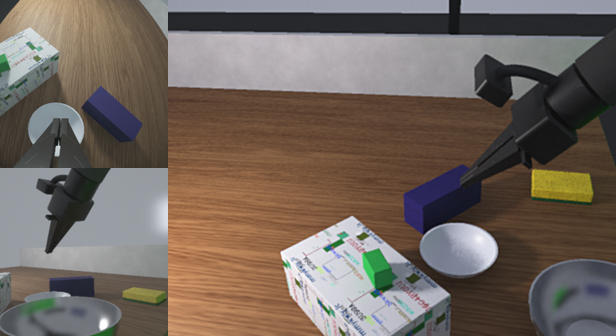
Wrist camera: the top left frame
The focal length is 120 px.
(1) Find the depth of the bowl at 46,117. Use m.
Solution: ~0.263 m
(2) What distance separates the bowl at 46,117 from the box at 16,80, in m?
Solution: ~0.110 m
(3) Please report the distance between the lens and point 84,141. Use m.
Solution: ~0.265 m
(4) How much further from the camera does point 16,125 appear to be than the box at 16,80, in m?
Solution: ~0.036 m
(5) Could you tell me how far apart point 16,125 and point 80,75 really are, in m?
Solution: ~0.215 m
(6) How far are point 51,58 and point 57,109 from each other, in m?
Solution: ~0.113 m
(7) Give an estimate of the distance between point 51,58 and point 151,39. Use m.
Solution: ~0.546 m
